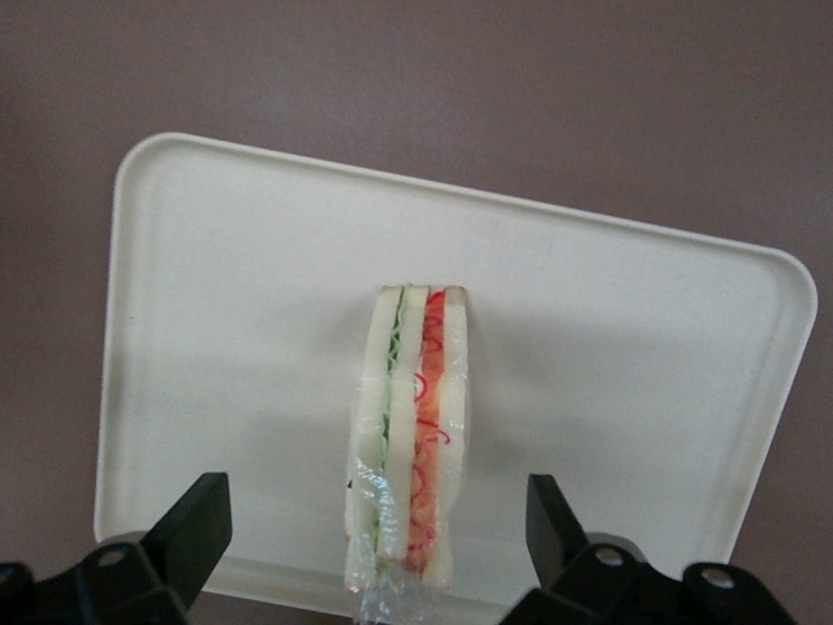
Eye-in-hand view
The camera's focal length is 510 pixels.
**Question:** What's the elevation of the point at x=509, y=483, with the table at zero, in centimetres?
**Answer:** About 0.0 cm.

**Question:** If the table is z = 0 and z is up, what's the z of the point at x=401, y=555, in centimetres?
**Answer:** About 9.2 cm.

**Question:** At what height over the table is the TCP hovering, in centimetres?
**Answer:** About 12.7 cm.

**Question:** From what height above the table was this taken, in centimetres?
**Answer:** About 27.8 cm.

